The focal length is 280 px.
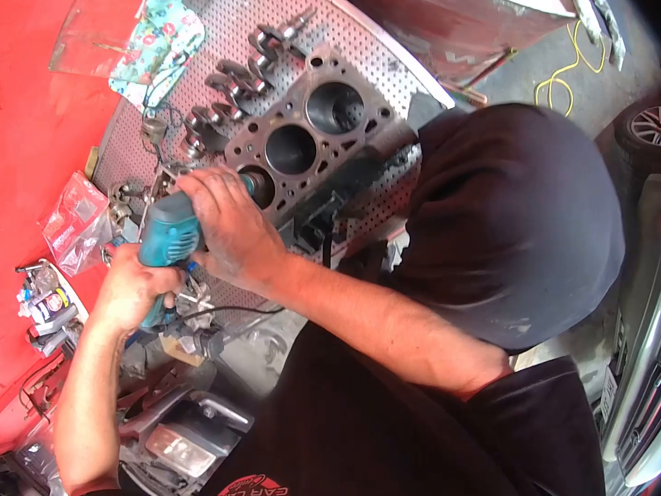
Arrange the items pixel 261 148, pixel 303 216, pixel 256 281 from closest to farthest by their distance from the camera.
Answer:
1. pixel 256 281
2. pixel 261 148
3. pixel 303 216

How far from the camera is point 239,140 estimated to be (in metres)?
0.361

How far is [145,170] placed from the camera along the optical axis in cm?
69.6

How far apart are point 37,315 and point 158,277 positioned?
95.4 centimetres

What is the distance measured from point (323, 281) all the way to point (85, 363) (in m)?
0.253

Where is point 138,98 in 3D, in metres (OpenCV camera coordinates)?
(-0.513, -0.439, 0.570)

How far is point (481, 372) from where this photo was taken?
0.638 feet

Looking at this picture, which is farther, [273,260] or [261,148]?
[261,148]

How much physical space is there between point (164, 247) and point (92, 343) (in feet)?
0.394

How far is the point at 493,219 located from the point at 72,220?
3.800ft

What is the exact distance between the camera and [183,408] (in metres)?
1.310

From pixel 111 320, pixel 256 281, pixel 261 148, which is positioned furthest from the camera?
pixel 261 148

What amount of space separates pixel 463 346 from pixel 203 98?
721mm

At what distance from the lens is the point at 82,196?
675 millimetres

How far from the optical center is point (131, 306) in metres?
0.204

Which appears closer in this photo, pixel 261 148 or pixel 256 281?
pixel 256 281

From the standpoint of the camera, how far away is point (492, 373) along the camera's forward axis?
0.191m

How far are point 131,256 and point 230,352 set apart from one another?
227.9 centimetres

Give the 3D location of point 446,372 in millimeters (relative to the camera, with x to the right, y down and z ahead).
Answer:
(102, 102, 207)

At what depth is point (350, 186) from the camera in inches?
20.79

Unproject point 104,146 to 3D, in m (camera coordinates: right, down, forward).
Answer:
(-0.729, -0.362, 0.667)

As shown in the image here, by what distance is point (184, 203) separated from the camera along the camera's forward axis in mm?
231
